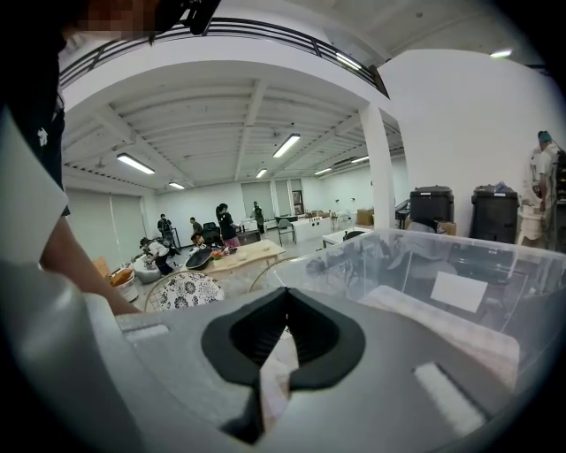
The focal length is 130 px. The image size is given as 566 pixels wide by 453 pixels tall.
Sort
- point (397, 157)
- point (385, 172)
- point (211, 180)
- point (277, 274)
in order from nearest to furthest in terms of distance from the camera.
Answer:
point (277, 274) → point (385, 172) → point (397, 157) → point (211, 180)

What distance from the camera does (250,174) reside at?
4.743 m

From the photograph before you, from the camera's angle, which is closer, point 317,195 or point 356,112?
point 356,112

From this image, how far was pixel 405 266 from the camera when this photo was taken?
1.085 feet

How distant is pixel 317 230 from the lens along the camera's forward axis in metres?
4.464

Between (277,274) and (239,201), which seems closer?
(277,274)

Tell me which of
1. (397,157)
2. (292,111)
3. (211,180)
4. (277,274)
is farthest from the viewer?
(211,180)

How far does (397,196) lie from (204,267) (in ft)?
18.644

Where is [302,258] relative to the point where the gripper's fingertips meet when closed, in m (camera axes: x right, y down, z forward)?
(0.042, 0.030, 0.192)

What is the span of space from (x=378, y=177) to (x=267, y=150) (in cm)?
291.7

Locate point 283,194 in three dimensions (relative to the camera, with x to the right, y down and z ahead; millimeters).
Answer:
(-122, -1107, 5107)

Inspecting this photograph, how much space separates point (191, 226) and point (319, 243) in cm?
490.2

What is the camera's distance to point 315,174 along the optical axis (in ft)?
16.432

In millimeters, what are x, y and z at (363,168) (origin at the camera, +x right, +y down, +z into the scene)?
(2815, -1996, 4342)

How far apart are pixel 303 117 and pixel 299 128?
414mm

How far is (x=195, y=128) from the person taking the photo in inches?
67.87

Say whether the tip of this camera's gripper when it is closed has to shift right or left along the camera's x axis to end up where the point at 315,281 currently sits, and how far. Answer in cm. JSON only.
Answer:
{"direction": "right", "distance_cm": 7.8}

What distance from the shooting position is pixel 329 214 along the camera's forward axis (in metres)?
5.130

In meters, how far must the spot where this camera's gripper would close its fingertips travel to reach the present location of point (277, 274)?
0.169

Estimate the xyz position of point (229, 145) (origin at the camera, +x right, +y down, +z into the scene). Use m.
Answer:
(-1.311, -1.772, 2.685)

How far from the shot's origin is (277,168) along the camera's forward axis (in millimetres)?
4847

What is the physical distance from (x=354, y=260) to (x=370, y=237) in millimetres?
102

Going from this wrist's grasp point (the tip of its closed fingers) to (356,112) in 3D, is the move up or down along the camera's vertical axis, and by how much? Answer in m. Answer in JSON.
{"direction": "up", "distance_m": 2.096}

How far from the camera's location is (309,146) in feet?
11.113

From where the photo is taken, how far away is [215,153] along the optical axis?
9.493ft

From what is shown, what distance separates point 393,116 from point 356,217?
3935 mm

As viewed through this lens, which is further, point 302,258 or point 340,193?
point 340,193
